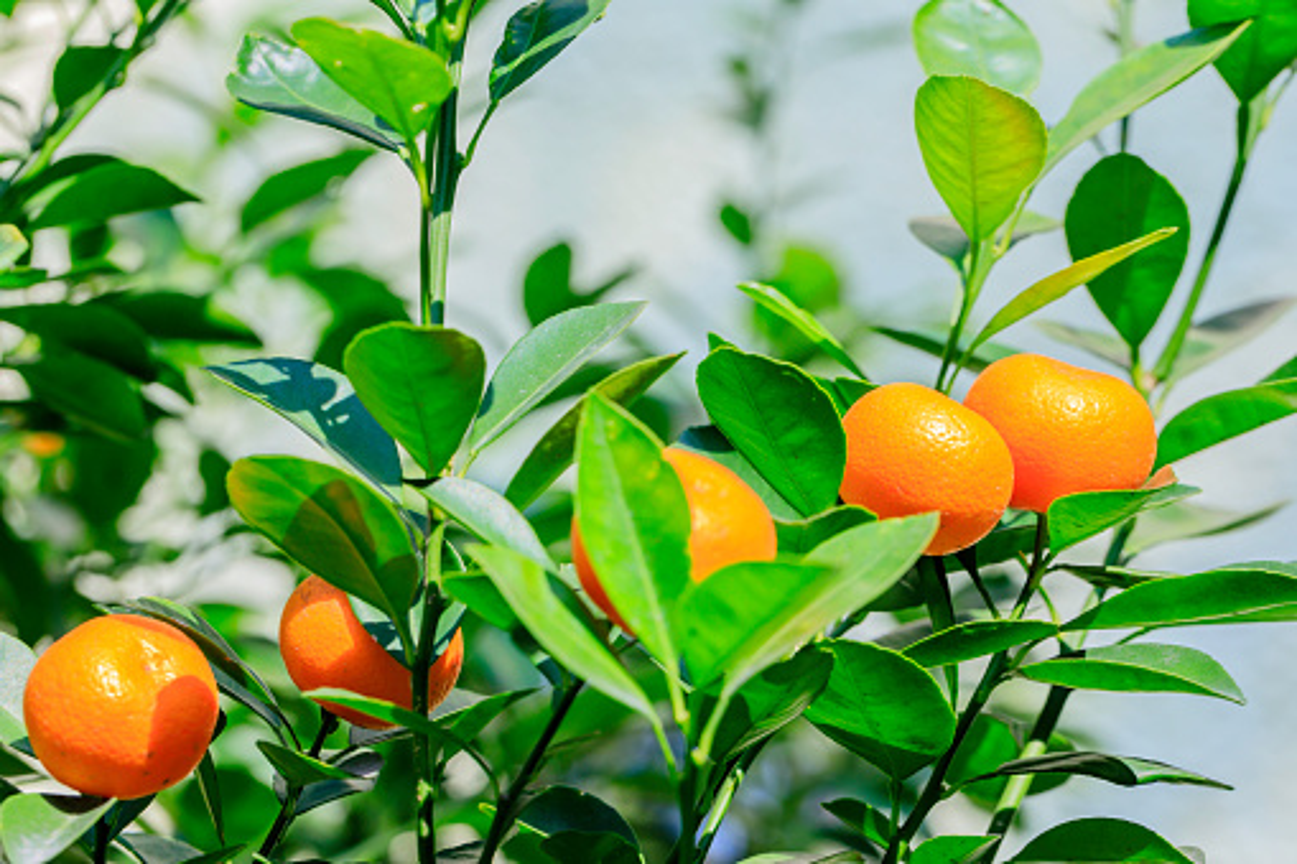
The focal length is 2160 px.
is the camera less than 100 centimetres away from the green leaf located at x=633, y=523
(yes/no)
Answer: yes
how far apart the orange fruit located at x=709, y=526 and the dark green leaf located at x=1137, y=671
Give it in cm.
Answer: 11.8
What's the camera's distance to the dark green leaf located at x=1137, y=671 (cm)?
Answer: 48.6
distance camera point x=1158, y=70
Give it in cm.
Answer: 53.2
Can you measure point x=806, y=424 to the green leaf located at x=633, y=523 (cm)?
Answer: 7.5
